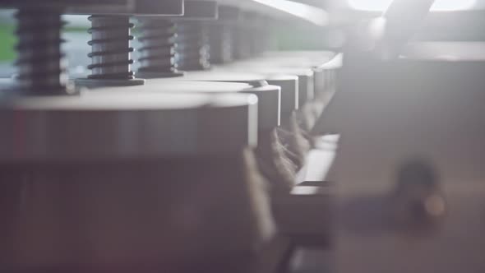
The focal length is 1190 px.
Tell me how wide the cylindrical metal part near (40, 52) is. (Unit: inches)
1.2
